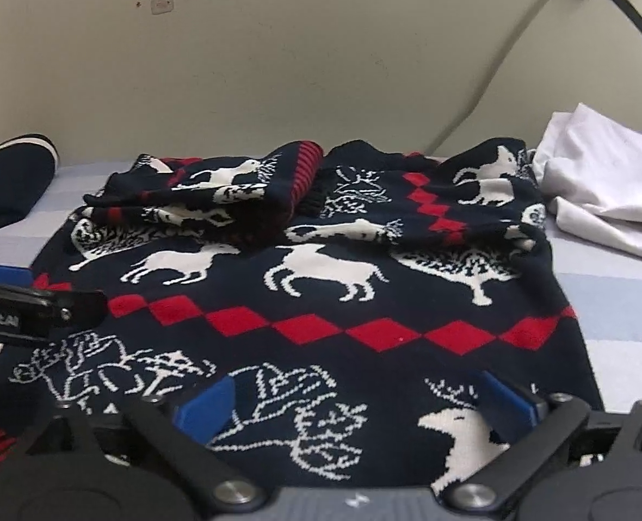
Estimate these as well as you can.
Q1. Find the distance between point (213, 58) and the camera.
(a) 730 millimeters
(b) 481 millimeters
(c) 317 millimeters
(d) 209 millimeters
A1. b

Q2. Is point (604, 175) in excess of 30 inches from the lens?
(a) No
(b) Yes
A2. a

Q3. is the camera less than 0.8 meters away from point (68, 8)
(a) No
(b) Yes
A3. b

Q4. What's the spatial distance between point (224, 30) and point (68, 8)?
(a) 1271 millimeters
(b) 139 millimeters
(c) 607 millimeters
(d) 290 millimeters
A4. d

